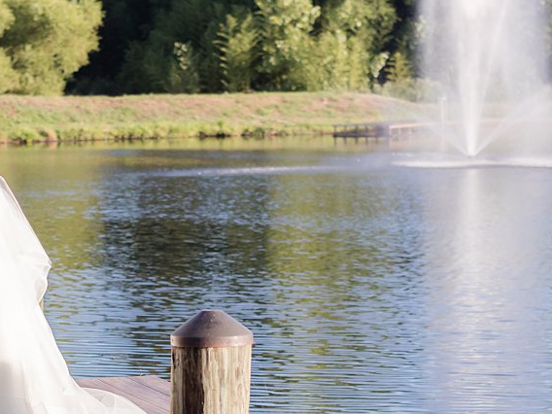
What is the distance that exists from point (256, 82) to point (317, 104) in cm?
550

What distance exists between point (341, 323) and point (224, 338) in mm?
9704

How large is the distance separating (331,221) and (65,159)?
19096 millimetres

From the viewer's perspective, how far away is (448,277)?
18239mm

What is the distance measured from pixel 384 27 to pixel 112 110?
14.7 meters

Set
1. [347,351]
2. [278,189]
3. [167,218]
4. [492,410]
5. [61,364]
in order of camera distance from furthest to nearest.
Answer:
[278,189] > [167,218] > [347,351] > [492,410] > [61,364]

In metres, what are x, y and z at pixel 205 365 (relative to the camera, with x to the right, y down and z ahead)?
(-0.24, 0.54, 5.41)

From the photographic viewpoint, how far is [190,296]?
1683 centimetres

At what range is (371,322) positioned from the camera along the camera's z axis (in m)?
15.1

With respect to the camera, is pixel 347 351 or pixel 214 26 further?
pixel 214 26

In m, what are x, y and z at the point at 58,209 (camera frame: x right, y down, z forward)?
(-3.65, 0.04, 26.58)

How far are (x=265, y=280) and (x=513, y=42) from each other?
167 feet

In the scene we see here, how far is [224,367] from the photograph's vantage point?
542 cm

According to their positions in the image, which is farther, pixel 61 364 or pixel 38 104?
pixel 38 104

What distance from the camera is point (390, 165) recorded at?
37.3 meters

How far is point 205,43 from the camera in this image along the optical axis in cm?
6597

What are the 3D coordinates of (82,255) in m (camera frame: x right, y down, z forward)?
(-2.49, 0.62, 20.29)

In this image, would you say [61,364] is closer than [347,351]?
Yes

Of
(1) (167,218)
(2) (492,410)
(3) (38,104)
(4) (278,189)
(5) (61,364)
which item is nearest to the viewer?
(5) (61,364)

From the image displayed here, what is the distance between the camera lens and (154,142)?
53.4 metres

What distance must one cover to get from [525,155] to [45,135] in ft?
63.5

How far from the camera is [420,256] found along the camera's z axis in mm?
20007

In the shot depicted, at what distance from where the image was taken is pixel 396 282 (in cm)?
1788
